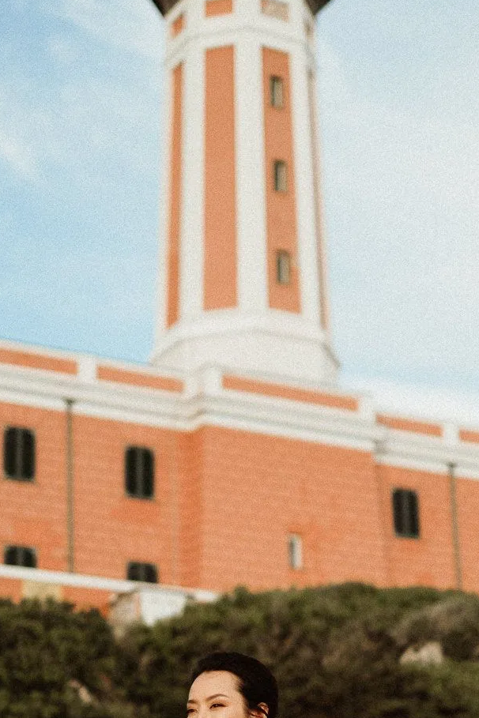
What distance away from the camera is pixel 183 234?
29201 mm

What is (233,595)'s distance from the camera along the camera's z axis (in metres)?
22.8

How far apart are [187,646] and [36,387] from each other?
23.9ft

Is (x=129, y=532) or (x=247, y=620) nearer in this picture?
(x=247, y=620)

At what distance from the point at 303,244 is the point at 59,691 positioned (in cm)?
1352

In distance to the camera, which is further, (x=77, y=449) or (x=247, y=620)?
(x=77, y=449)

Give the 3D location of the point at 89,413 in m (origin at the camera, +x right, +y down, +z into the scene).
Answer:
(-2.66, 0.97, 25.93)

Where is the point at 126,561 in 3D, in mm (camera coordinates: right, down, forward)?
(-1970, 3508, 25210)

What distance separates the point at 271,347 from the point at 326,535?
3.90m

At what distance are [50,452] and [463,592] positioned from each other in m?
7.44

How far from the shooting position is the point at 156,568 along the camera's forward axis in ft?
83.5

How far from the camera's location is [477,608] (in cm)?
2092

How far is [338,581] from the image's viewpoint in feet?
85.2

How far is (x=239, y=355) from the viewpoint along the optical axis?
28.0 m

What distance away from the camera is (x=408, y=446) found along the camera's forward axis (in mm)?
29022

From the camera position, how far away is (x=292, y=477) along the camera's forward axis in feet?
87.9

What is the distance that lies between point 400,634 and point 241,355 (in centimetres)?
954

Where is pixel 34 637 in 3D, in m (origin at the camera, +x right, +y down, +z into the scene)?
(-2.65, 3.59, 18.68)

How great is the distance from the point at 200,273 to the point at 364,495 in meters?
5.39

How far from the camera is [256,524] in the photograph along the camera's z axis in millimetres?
26040

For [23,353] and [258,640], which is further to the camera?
[23,353]
